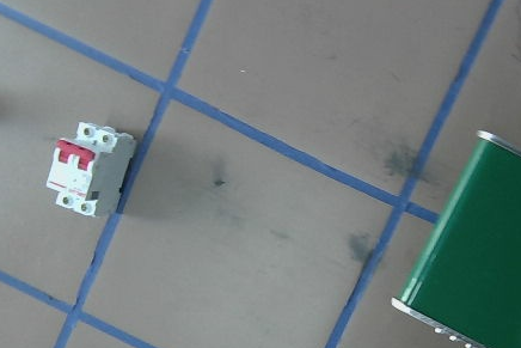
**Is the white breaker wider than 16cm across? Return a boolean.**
False

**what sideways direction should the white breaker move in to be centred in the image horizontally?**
right

